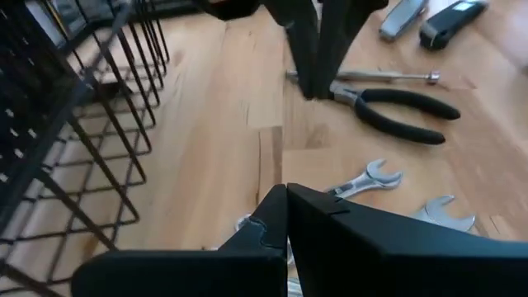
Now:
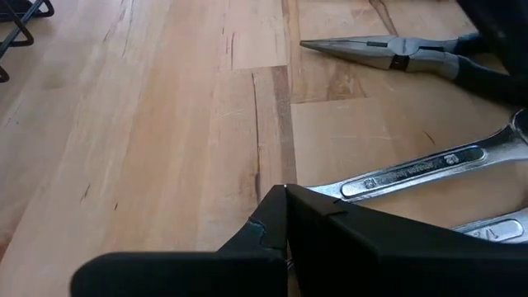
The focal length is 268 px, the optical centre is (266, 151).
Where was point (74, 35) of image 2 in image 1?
[160, 131]
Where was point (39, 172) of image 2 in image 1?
[140, 210]
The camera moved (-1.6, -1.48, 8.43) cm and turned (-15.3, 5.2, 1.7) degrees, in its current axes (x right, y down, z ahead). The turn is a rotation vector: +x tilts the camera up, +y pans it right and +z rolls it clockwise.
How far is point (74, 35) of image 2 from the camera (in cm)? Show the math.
Match in image 1: (160, 131)
Lens distortion: small
Corrected for the turn = (160, 131) rotated by (15.3, -5.2, -1.7) degrees = (122, 57)
Parallax in x = 122 - 74 = 48 px
Pixels from centre = 122 - 266 = -144 px
Depth = (focal length * move right - pixels from centre * move ahead) / parallax = (268 * (-1.6) - (-144) * 8.43) / 48 = (-428.8 - (-1213.92)) / 48 = 785.12 / 48 = 16.4 cm
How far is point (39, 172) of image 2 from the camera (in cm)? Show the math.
Match in image 1: (140, 210)
Lens distortion: small
Corrected for the turn = (140, 210) rotated by (15.3, -5.2, -1.7) degrees = (113, 143)
Parallax in x = 113 - 39 = 74 px
Pixels from centre = 113 - 266 = -153 px
Depth = (focal length * move right - pixels from centre * move ahead) / parallax = (268 * (-1.6) - (-153) * 8.43) / 74 = (-428.8 - (-1289.79)) / 74 = 860.99 / 74 = 11.6 cm
